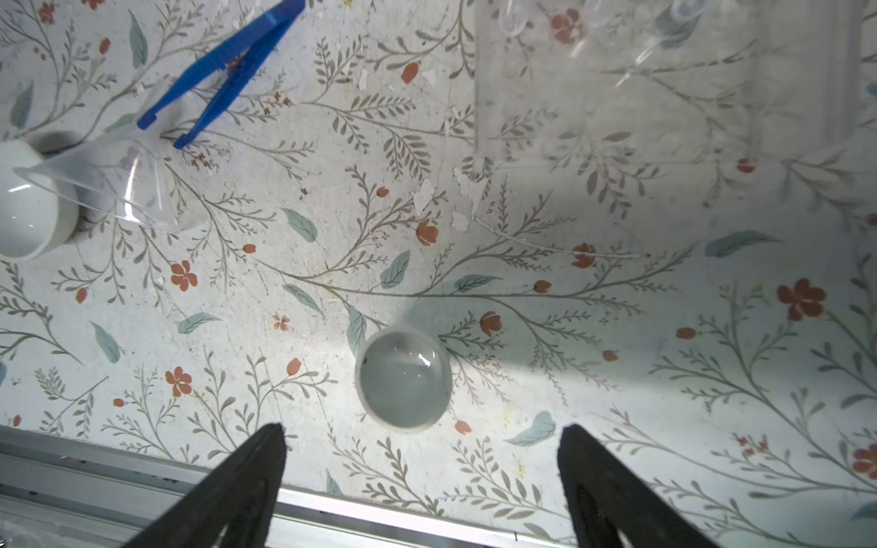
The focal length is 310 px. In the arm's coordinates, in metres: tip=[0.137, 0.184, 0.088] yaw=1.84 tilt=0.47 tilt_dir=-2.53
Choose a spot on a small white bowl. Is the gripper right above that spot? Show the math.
Small white bowl: at (403, 406)
Where the gripper would land: (436, 381)
Error right in the picture ≈ -0.015 m
Error up in the picture ≈ -0.009 m
Picture right, in the arm's axes = (cos(yaw), sin(yaw)) = (cos(1.84), sin(1.84)) = (-0.266, 0.964)
Picture up, in the arm's axes = (-sin(yaw), cos(yaw)) = (-0.964, -0.266)
Move = error right · picture right + error up · picture up = -0.015 · (-0.266, 0.964) + (-0.009) · (-0.964, -0.266) = (0.013, -0.012) m
Target = tip + move = (0.137, 0.184) + (0.013, -0.012) = (0.150, 0.172) m
Distance to move = √(0.013² + (-0.012)²) = 0.018 m
Lined up (within 0.02 m)? 0.018 < 0.02, so yes
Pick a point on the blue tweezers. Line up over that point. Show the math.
Blue tweezers: at (263, 33)
Where the gripper would land: (436, 381)
Error right in the picture ≈ -0.093 m
Error up in the picture ≈ 0.166 m
Picture right, in the arm's axes = (cos(yaw), sin(yaw)) = (cos(1.84), sin(1.84)) = (-0.266, 0.964)
Picture up, in the arm's axes = (-sin(yaw), cos(yaw)) = (-0.964, -0.266)
Move = error right · picture right + error up · picture up = -0.093 · (-0.266, 0.964) + 0.166 · (-0.964, -0.266) = (-0.135, -0.134) m
Target = tip + move = (0.137, 0.184) + (-0.135, -0.134) = (0.002, 0.050) m
Distance to move = √((-0.135)² + (-0.134)²) = 0.190 m
Lined up to begin with (within 0.02 m)? 0.190 ≥ 0.02, so no
